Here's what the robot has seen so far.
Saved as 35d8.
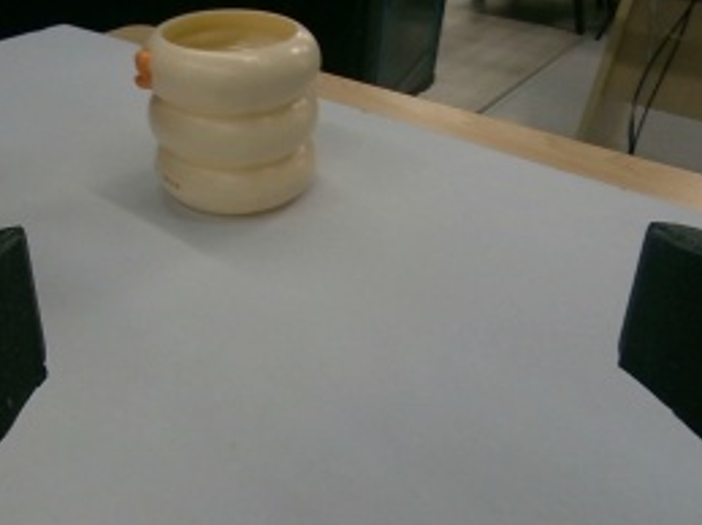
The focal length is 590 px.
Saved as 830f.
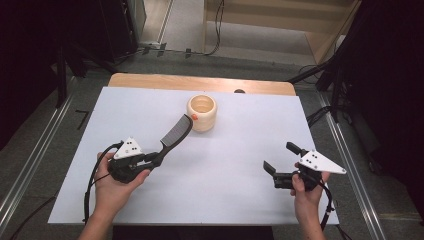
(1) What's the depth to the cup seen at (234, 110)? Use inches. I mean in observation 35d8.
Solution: 12.2 in or so.
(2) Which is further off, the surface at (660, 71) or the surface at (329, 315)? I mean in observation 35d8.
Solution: That's the surface at (660, 71).
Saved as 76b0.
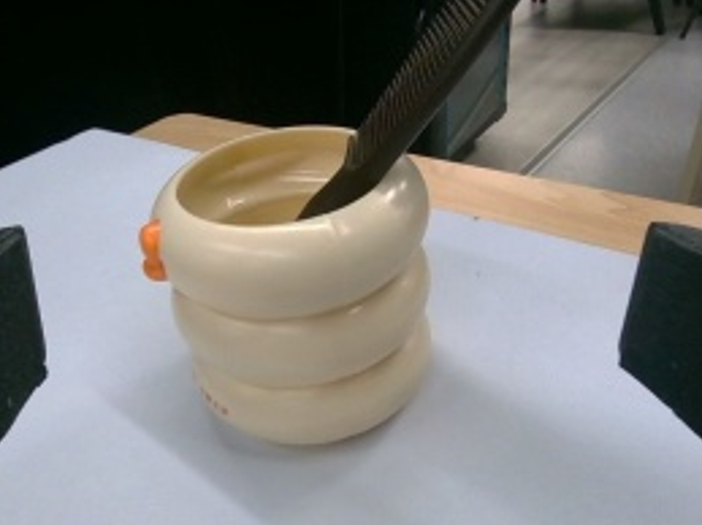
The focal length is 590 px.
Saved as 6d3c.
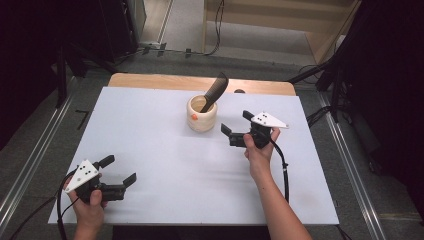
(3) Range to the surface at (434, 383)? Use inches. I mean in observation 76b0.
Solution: Close to 10.2 in.
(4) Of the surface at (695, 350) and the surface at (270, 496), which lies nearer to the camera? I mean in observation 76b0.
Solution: The surface at (695, 350) is closest.
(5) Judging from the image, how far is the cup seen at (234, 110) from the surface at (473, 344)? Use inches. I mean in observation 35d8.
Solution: I'd say 6.7 in.
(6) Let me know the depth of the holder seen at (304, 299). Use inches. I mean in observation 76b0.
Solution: Close to 7.4 in.
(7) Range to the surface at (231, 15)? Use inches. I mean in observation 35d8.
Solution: The depth is 14.2 in.
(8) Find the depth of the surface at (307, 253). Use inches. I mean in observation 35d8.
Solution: Close to 13.1 in.
